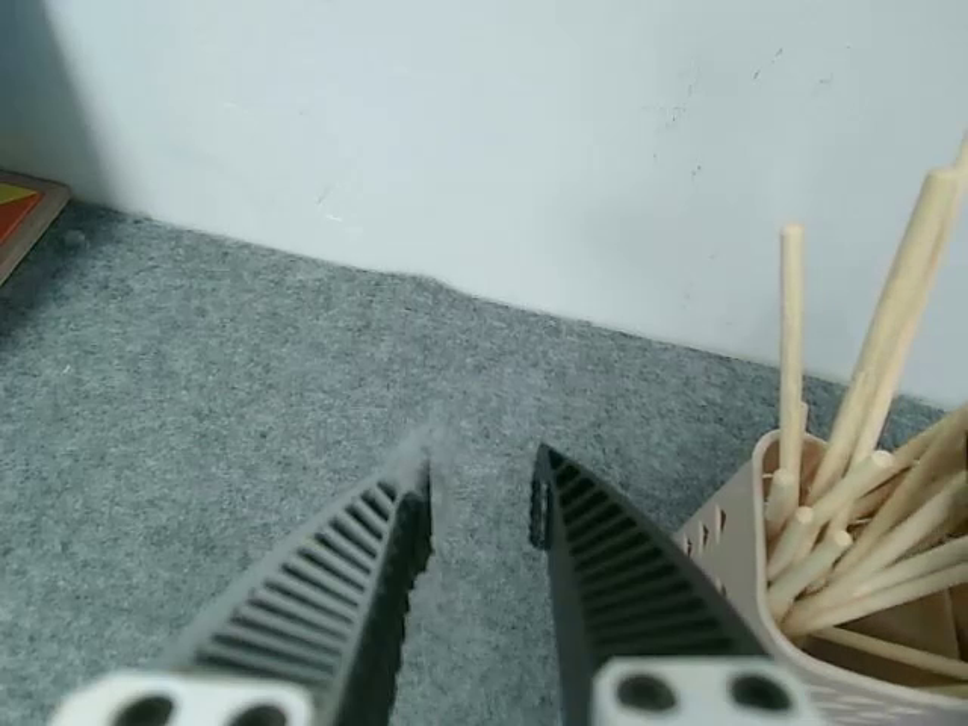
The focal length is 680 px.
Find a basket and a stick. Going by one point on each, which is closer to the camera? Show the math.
Basket: at (720, 536), depth ≈ 23.6 cm
Stick: at (940, 185), depth ≈ 16.2 cm
Compare the depths: 16.2 < 23.6
Closer to the camera: stick
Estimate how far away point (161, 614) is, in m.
0.321
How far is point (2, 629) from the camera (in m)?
0.308
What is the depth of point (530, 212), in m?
0.390
